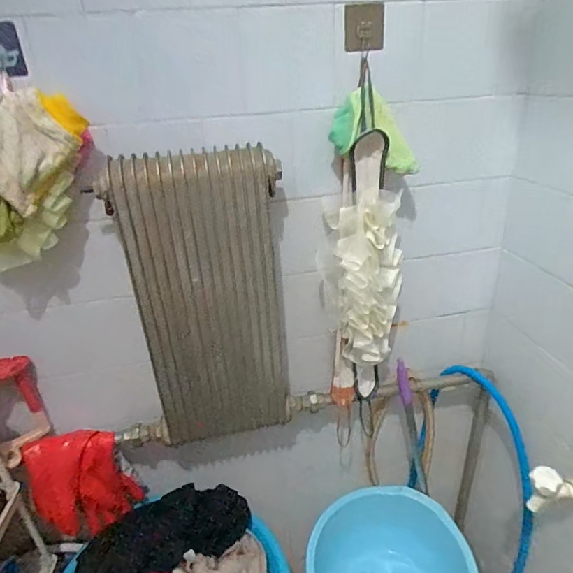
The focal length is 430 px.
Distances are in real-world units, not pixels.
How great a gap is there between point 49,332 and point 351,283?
576mm

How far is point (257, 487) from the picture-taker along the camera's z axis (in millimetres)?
1071

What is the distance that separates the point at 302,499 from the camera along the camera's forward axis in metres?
1.118

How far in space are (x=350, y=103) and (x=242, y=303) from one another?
0.382 metres

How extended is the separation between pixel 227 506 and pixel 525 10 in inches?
42.36

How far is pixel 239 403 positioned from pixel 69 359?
36.7 cm

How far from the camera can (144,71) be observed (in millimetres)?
685

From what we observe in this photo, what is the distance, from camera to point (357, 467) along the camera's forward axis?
1121mm

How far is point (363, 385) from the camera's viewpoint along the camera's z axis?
0.910 meters

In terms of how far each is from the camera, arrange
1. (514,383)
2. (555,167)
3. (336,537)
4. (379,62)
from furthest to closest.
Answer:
(336,537) → (514,383) → (555,167) → (379,62)

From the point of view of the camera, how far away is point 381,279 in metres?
0.794

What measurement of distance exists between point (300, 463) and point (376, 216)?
677mm

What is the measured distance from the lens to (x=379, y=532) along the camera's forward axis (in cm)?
102.7

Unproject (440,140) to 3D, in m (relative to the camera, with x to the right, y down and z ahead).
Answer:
(0.284, -0.270, 0.796)

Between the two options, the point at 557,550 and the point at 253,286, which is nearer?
the point at 253,286

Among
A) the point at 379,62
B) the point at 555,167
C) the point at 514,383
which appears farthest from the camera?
the point at 514,383

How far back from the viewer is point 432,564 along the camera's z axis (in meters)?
0.956

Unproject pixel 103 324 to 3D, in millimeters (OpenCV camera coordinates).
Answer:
(-385, 80, 908)

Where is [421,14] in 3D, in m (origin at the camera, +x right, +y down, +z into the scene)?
(0.218, -0.441, 0.698)

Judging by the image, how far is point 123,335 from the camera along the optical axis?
0.970 m

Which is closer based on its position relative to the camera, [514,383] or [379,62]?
[379,62]

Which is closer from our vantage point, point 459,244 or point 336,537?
point 459,244

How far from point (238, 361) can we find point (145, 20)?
1.904 ft
